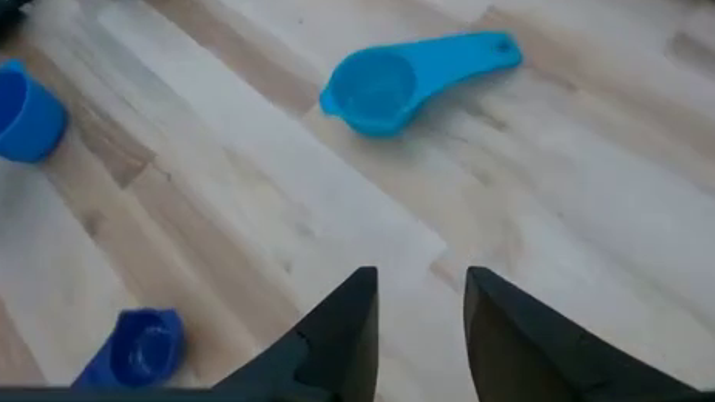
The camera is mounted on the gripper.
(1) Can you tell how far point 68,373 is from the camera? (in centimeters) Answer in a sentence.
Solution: Relative to the camera, point 68,373 sits at a depth of 36.5 cm.
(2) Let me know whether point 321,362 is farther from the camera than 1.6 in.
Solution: yes
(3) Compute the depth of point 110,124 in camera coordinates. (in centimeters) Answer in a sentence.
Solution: Seen from the camera, point 110,124 lies at a depth of 44.2 cm.
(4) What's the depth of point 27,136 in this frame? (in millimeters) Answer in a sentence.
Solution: The camera sees point 27,136 at a depth of 426 mm.
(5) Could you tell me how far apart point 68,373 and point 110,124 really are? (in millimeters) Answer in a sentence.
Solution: The real-world distance between point 68,373 and point 110,124 is approximately 205 mm.
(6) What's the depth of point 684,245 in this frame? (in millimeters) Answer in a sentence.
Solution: From where the picture was taken, point 684,245 is about 264 mm away.
